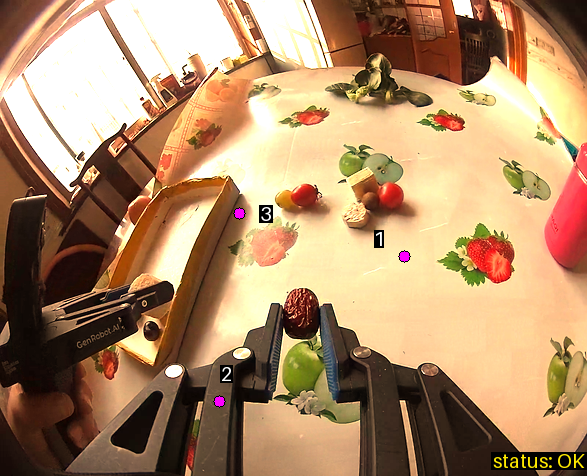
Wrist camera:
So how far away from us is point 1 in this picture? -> approx. 210 mm
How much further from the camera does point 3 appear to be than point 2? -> approx. 278 mm
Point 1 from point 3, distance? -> approx. 236 mm
